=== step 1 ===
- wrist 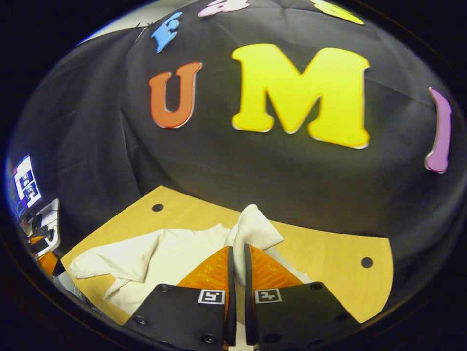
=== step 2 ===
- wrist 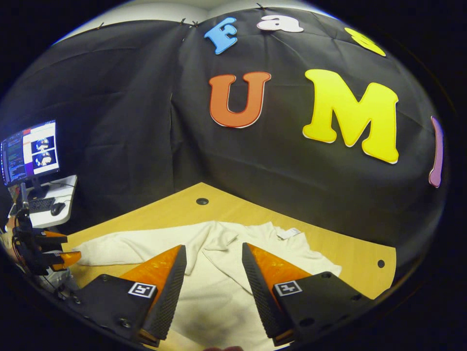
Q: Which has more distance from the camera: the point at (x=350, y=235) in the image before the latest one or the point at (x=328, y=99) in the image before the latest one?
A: point at (x=350, y=235) in the image before the latest one
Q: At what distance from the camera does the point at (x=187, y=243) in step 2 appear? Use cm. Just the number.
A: 40.6
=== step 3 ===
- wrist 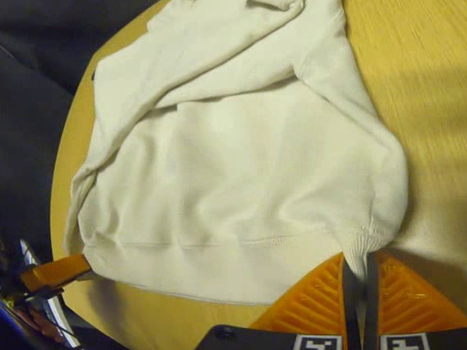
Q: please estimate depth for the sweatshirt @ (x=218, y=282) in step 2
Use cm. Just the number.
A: 28.5
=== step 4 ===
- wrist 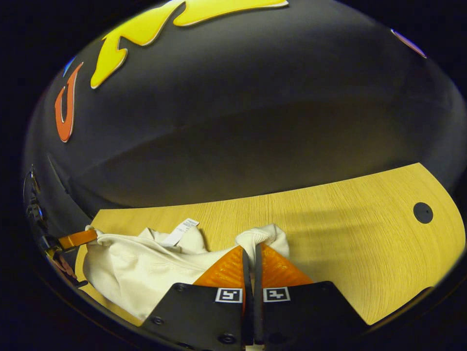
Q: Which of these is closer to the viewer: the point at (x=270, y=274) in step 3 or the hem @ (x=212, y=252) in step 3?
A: point at (x=270, y=274) in step 3
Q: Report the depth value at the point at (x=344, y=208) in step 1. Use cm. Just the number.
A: 40.4
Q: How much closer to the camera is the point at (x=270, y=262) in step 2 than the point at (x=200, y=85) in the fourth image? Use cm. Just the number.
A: 8.6
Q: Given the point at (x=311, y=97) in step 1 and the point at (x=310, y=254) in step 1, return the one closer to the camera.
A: point at (x=311, y=97) in step 1
